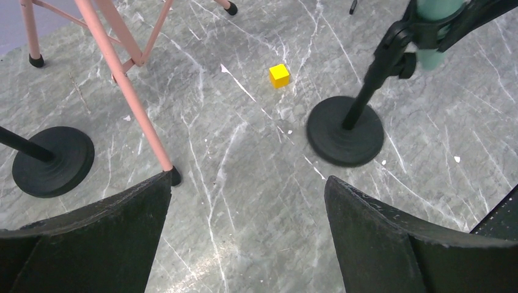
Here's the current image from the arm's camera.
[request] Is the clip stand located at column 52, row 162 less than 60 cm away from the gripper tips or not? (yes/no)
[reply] Yes.
